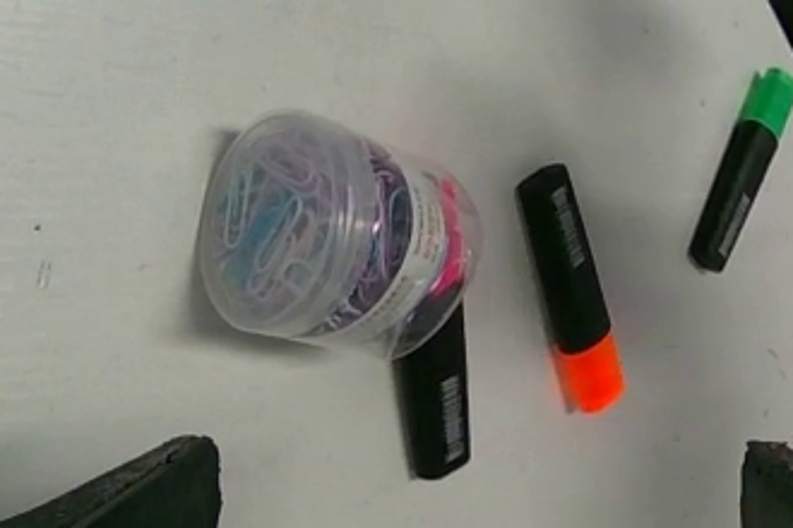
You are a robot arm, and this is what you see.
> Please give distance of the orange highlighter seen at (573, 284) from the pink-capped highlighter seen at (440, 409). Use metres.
0.080 m
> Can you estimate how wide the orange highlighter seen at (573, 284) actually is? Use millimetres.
25 mm
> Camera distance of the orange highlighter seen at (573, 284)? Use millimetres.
373 mm
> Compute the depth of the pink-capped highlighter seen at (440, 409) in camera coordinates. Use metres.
0.330 m
